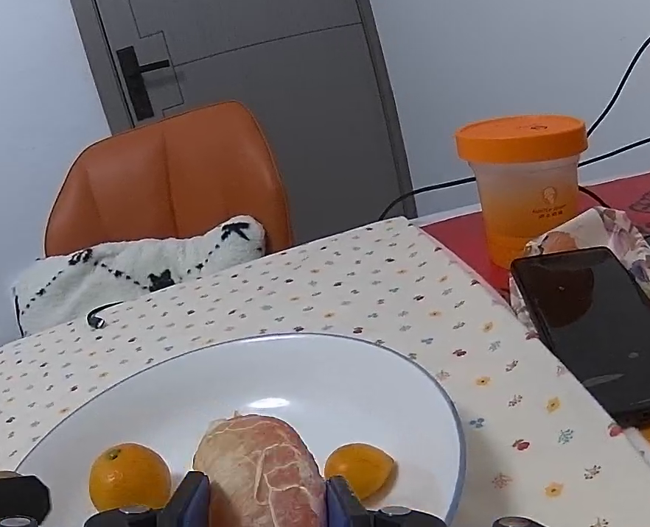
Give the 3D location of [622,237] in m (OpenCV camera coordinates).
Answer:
(0.207, -0.025, 0.344)

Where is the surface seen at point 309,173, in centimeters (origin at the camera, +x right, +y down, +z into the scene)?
(-4.6, -29.5, 178.0)

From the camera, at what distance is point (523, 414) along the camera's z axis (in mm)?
241

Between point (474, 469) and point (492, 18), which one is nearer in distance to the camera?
point (474, 469)

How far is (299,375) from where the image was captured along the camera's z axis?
0.277m

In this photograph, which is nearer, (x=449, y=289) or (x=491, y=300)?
(x=491, y=300)

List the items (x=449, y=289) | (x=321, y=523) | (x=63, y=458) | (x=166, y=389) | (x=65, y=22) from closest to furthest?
(x=321, y=523)
(x=63, y=458)
(x=166, y=389)
(x=449, y=289)
(x=65, y=22)

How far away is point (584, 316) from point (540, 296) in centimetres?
3.6

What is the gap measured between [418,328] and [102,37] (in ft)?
5.065

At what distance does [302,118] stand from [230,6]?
1.411 ft

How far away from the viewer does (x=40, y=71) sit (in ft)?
4.849

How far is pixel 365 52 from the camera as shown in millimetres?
1710

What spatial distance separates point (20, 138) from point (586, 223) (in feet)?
5.444

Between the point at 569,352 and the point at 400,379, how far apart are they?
9.6cm

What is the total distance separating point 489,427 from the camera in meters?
0.243

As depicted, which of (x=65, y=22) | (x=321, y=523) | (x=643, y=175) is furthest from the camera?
(x=65, y=22)

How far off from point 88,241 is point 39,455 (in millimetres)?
769

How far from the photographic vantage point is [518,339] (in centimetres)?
28.8

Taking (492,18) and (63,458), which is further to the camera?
(492,18)

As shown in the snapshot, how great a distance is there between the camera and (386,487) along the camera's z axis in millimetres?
208

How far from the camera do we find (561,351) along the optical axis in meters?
0.266

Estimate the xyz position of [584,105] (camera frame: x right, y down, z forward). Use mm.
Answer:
(472, -301, 899)

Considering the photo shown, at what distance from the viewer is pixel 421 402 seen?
22.3cm
